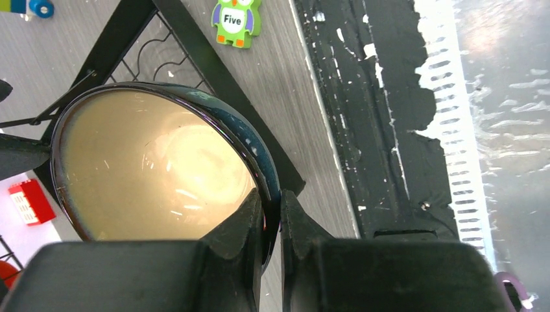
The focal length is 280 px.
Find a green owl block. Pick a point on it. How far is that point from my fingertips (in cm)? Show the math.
Where the fingertips would meet: pixel (270, 191), depth ≈ 14.9 cm
Green owl block: pixel (235, 15), depth ≈ 30.5 cm
Forward = object depth − fingertip depth = 30.5 − 14.9 = 15.6 cm
Right of the fingertips ≈ -4.0 cm
Down from the fingertips ≈ -17.3 cm
Total distance = √(forward² + right² + down²) = √(15.6² + (-4.0)² + (-17.3)²) = 23.6 cm
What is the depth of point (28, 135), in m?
0.572
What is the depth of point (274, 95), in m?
0.338
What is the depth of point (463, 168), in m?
0.280
